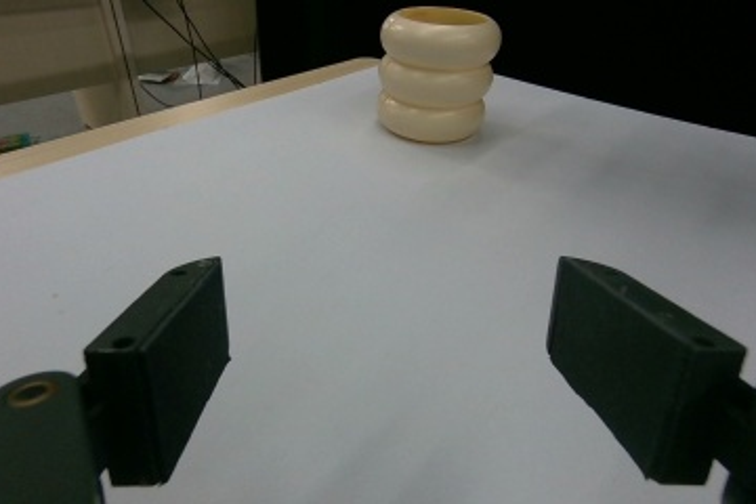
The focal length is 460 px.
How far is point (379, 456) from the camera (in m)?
0.183
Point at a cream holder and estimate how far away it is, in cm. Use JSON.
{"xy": [439, 40], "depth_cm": 36.2}
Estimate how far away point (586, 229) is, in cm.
32.7
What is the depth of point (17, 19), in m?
1.309
